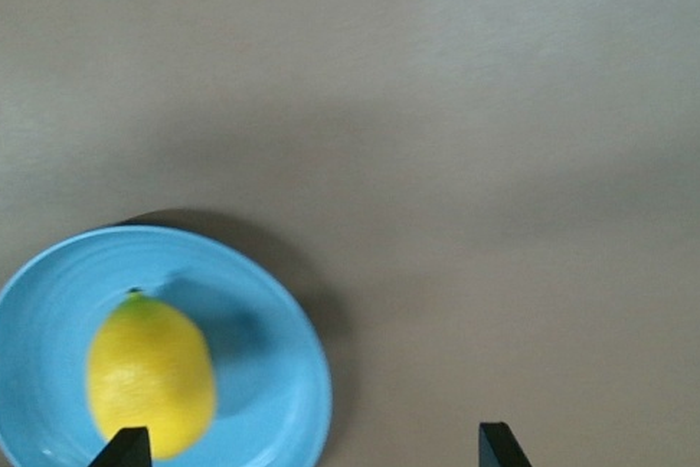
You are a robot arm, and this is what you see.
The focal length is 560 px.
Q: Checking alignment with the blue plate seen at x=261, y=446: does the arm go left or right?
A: left
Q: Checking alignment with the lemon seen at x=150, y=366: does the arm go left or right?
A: left
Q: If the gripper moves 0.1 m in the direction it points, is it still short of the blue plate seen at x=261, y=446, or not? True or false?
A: true
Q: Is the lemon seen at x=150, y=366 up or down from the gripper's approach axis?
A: down
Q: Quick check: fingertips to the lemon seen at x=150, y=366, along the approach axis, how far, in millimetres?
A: 108
